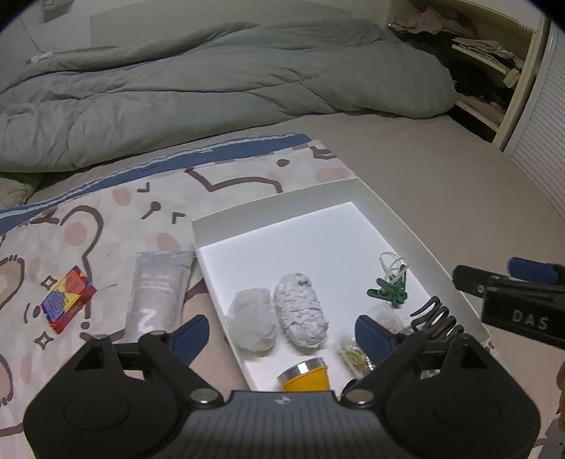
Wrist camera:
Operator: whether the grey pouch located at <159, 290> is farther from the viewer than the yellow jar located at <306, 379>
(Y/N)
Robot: Y
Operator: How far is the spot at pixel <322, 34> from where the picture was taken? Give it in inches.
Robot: 29.1 in
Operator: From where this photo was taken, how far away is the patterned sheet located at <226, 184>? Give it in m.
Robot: 0.434 m
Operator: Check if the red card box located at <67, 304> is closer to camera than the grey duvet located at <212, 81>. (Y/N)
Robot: Y
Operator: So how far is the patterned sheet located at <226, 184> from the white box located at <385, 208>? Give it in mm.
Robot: 265 mm
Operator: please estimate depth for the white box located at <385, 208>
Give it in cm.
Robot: 37.6 cm
